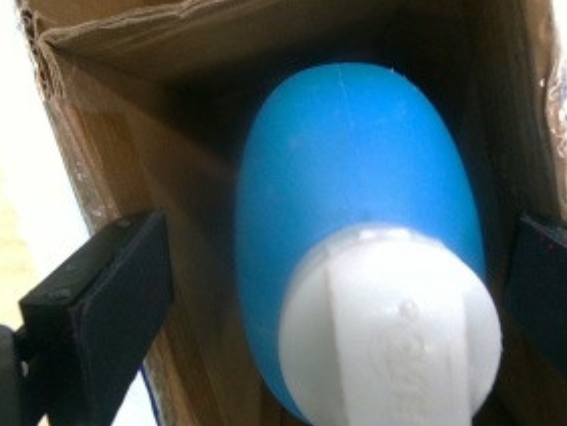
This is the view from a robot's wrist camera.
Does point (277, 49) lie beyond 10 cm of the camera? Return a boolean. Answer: true
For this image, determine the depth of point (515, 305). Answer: 8.9 cm
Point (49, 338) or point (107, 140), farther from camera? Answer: point (107, 140)
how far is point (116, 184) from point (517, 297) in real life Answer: 8.7 cm
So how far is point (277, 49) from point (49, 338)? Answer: 12.6 cm
